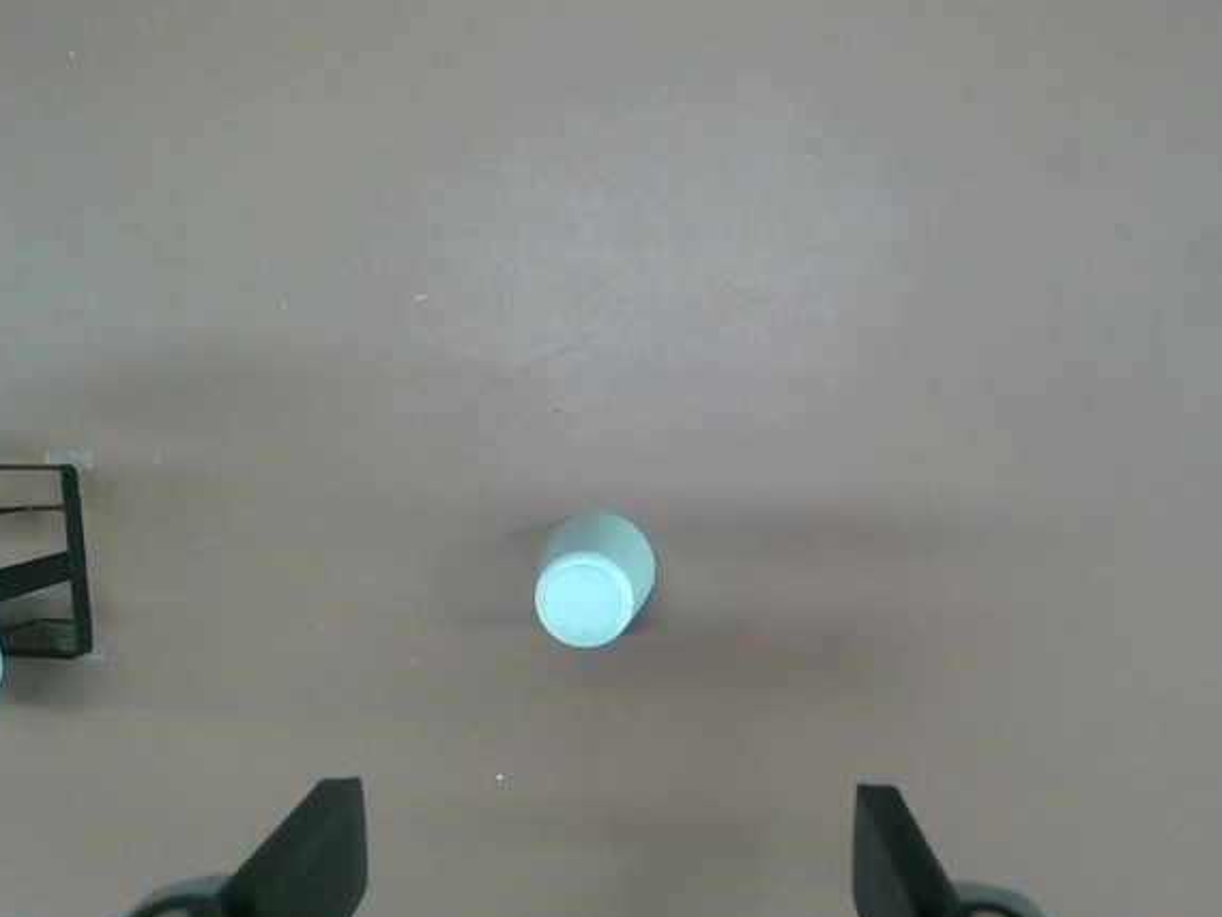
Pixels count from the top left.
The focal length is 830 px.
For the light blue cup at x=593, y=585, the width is 6.3 centimeters.
